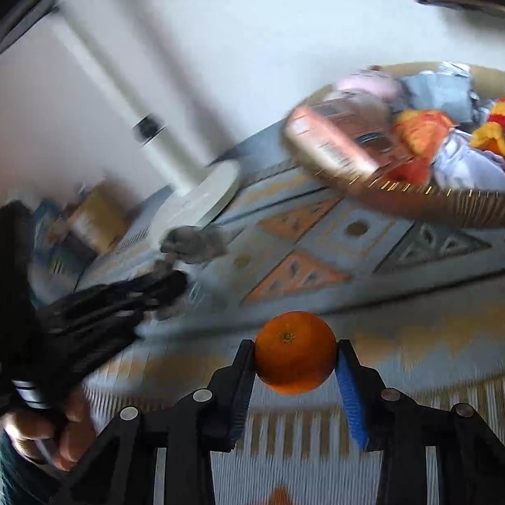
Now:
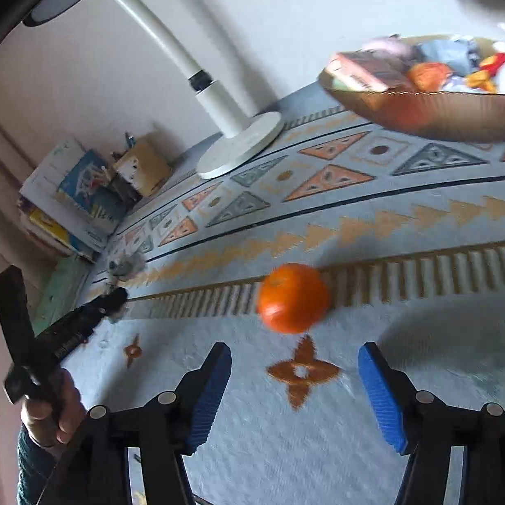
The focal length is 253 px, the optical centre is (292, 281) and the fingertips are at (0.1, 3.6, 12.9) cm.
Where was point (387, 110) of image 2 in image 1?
[370, 196]
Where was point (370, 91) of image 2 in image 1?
[350, 174]
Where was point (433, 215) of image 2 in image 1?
[425, 340]
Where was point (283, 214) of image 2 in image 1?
[242, 324]
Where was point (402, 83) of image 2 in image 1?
[393, 153]
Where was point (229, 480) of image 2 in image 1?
out of view
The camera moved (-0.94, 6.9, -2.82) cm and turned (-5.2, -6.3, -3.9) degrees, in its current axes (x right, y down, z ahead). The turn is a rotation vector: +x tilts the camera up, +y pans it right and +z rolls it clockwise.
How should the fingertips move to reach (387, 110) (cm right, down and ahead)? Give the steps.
Same point in image 1: (370, 196)
Lens distortion: too large to triangulate
Depth ≈ 13.4 cm
Right of the camera ≈ 6.4 cm
Down from the camera ≈ -11.6 cm
Offset = (right, down, depth) - fingertips = (6.4, -11.6, 13.4) - (0.1, 3.6, 12.9) = (6.3, -15.2, 0.5) cm
Between the fingers? no
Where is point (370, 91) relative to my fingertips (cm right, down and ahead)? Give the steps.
Same point in image 1: (350, 174)
Lens distortion: too large to triangulate
Depth ≈ 12.3 cm
Right of the camera ≈ 5.0 cm
Down from the camera ≈ -12.2 cm
Offset = (right, down, depth) - fingertips = (5.0, -12.2, 12.3) - (0.1, 3.6, 12.9) = (4.9, -15.8, -0.6) cm
Between the fingers? no
